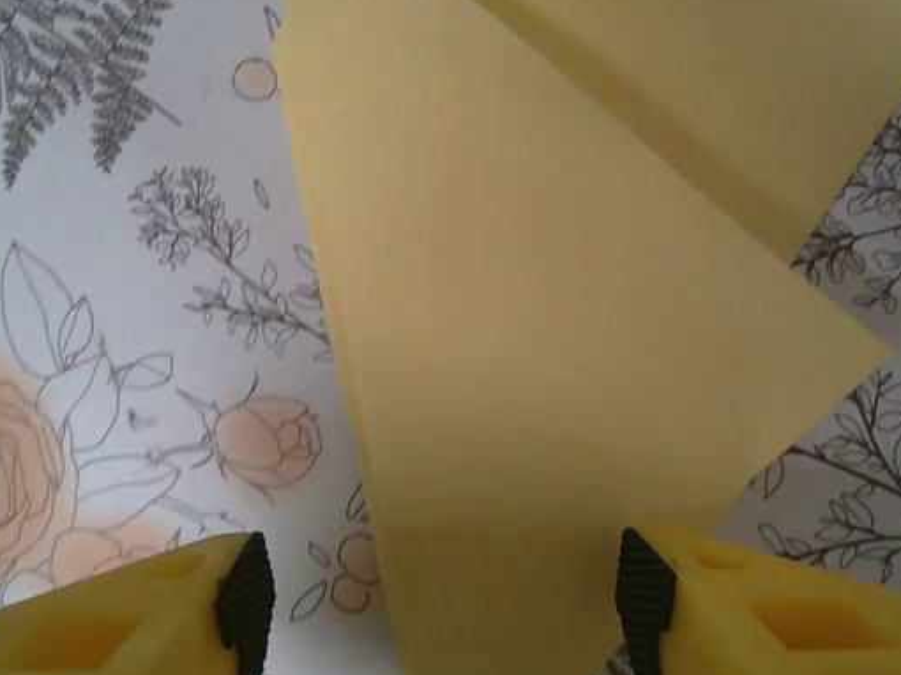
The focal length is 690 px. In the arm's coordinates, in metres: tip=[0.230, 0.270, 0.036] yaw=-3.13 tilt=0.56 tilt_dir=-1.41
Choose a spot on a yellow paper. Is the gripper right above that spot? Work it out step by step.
Yellow paper: pixel (748, 18)
Where the gripper would land: (456, 531)
Gap right in the picture ≈ 0.052 m
Gap up in the picture ≈ 0.086 m
Picture right, in the arm's axes = (cos(yaw), sin(yaw)) = (cos(-3.13), sin(-3.13)) = (-1.000, -0.012)
Picture up, in the arm's axes = (-sin(yaw), cos(yaw)) = (0.012, -1.000)
Move = gap right * picture right + gap up * picture up = 0.052 * (-1.000, -0.012) + 0.086 * (0.012, -1.000) = (-0.051, -0.087) m
Target = tip + move = (0.230, 0.270) + (-0.051, -0.087) = (0.179, 0.183) m
Distance to move = sqrt((-0.051)^2 + (-0.087)^2) = 0.101 m
Lined up (within 0.02 m)? 0.101 >= 0.02, so no
